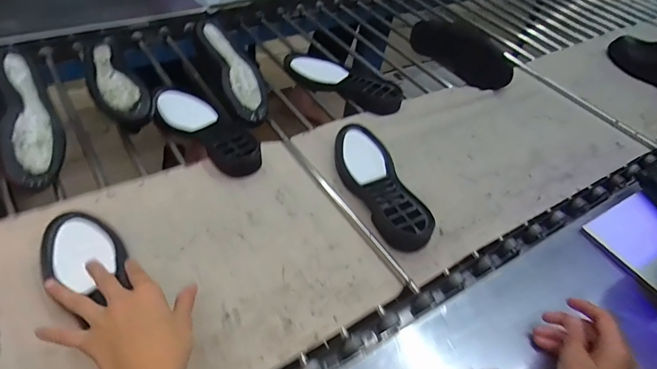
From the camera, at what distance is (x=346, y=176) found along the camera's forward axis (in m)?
0.642

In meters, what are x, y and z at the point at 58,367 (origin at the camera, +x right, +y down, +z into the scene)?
(-0.291, 0.198, 0.425)

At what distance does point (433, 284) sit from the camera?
1.827 feet

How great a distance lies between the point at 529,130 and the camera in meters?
0.796

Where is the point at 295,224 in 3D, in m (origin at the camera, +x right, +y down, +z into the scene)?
(-0.048, 0.059, 0.577)

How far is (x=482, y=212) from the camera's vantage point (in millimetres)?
622

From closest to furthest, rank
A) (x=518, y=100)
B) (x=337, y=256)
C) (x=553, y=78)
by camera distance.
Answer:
(x=337, y=256)
(x=518, y=100)
(x=553, y=78)

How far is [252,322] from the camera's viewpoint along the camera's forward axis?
1.555 feet

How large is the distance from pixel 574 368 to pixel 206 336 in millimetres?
394

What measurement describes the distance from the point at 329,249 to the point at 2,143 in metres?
0.469

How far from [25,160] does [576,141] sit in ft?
3.007

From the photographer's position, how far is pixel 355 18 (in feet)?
3.372

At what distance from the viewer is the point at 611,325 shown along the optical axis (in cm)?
40.1

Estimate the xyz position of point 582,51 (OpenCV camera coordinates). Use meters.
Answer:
(0.649, -0.339, 1.040)

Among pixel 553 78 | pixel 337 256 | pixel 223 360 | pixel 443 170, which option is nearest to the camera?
pixel 223 360

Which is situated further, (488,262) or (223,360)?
(488,262)

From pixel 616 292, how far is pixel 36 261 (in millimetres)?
750

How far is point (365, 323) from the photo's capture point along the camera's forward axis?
500mm

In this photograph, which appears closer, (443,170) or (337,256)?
(337,256)

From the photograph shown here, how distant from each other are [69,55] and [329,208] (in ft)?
2.066

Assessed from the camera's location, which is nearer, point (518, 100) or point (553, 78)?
point (518, 100)

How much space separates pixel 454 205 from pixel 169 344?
0.457 metres

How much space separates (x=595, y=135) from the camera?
2.558 ft
